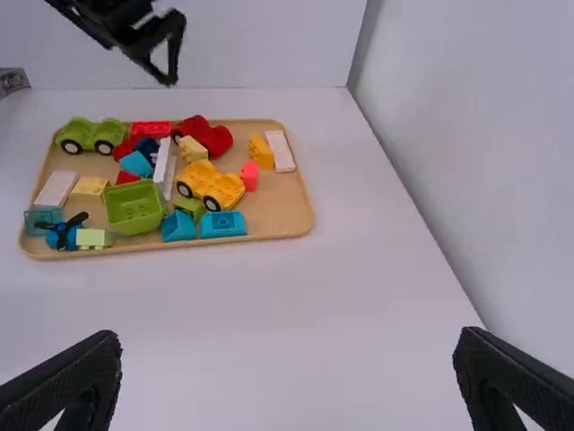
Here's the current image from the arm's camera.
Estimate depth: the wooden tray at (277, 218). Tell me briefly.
It's 51.4 centimetres away.

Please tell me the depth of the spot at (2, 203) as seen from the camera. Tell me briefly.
47.4 centimetres or so.

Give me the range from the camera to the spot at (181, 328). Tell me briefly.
39.5 centimetres from the camera.

